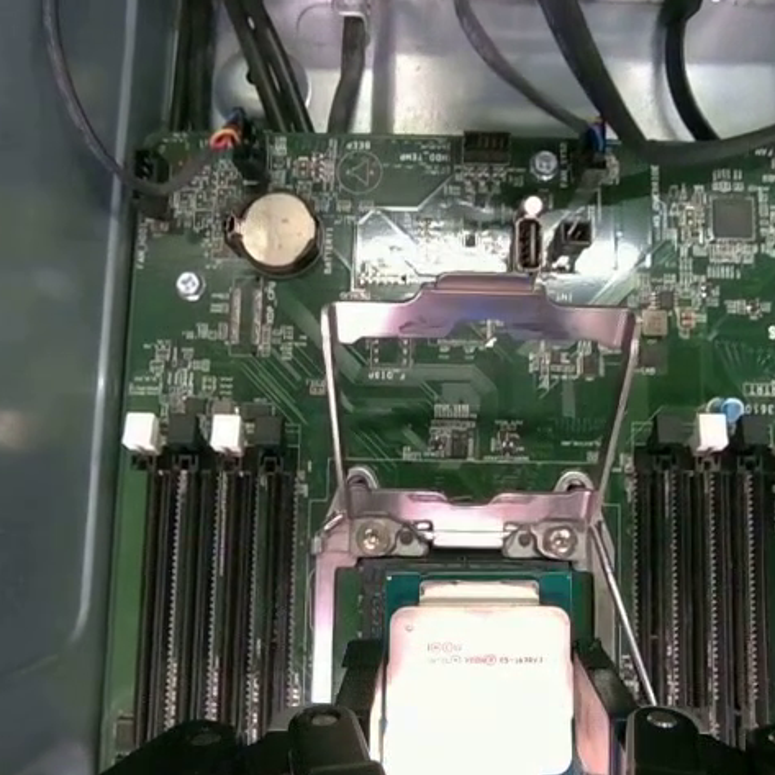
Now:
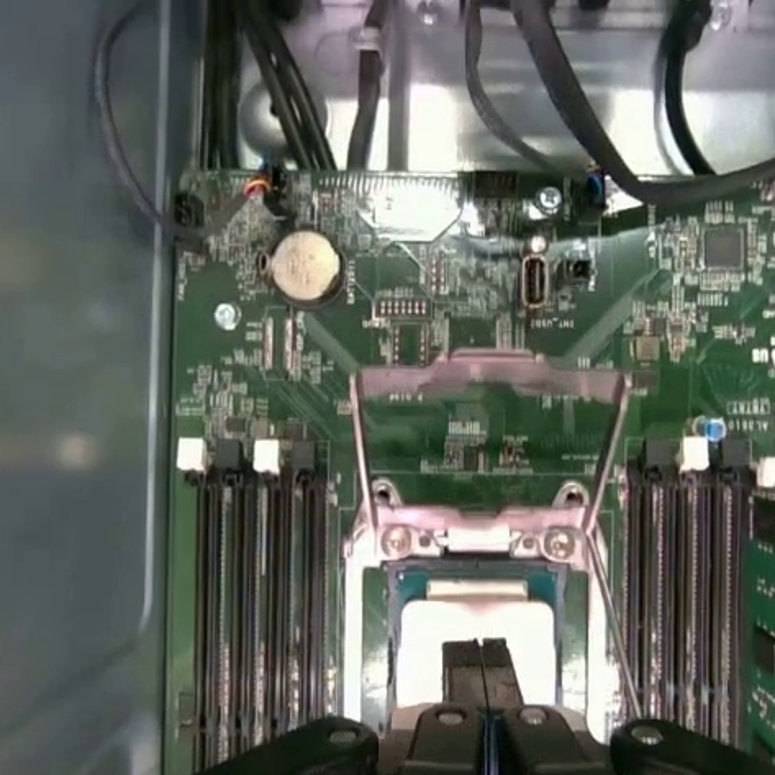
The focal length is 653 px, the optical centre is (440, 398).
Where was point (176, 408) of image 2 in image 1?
[129, 388]
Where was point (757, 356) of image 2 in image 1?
[774, 333]
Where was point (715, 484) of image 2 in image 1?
[735, 469]
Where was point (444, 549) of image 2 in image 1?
[429, 546]
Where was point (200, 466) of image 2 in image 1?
[149, 444]
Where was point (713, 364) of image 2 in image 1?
[726, 341]
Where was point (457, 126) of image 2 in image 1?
[445, 97]
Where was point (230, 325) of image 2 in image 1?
[193, 295]
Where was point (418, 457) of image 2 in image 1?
[400, 444]
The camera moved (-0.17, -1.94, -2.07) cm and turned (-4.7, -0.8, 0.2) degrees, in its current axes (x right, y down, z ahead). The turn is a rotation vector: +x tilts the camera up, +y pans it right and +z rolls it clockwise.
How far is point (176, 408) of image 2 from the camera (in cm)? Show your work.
Same point in image 1: (129, 388)
Lens distortion: small
Without the rotation = (129, 388) rotated by (4.7, 0.8, -0.2) degrees = (139, 336)
Shift in y = 336 − 408 = -72 px
Pixels from centre = 336 − 398 = -62 px
Depth = (focal length × move down − pixels from centre × move ahead) / shift = (653 × (-1.94) − (-62) × (-2.07)) / (-72) = (-1266.82 − 128.34) / (-72) = -1395.16 / (-72) = 19.4 cm
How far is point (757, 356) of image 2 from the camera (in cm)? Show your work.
Same point in image 1: (774, 333)
Lens distortion: small
Without the rotation = (774, 333) rotated by (4.7, 0.8, -0.2) degrees = (789, 276)
Shift in y = 276 − 356 = -80 px
Pixels from centre = 276 − 398 = -122 px
Depth = (focal length × move down − pixels from centre × move ahead) / shift = (653 × (-1.94) − (-122) × (-2.07)) / (-80) = (-1266.82 − 252.54) / (-80) = -1519.36 / (-80) = 19.0 cm
